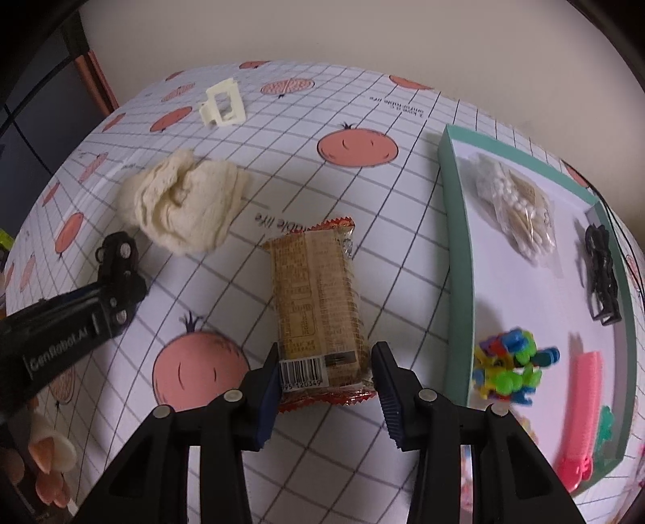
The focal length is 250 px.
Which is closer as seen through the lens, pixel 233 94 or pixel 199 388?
pixel 199 388

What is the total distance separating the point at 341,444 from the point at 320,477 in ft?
0.075

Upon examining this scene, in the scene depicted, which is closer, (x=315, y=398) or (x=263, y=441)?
(x=263, y=441)

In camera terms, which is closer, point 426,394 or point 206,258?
point 426,394

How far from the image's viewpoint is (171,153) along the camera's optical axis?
0.670 ft

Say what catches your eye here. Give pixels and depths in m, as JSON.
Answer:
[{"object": "biscuit packet", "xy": [318, 298], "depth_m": 0.111}]

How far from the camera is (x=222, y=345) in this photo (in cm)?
12.9

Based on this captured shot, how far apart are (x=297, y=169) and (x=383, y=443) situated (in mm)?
193

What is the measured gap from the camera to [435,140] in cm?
19.5

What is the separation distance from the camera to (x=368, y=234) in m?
0.153

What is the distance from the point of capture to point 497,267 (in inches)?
5.50

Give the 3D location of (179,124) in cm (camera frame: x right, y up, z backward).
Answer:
(-19.2, 21.0, -23.2)

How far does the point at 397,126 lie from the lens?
0.665 ft

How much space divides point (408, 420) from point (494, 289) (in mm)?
114

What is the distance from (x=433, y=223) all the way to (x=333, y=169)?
8.6 cm

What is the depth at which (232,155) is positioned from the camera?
0.626ft

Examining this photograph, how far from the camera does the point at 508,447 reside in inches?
1.87

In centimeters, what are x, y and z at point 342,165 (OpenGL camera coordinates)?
(1.2, 9.4, -17.9)
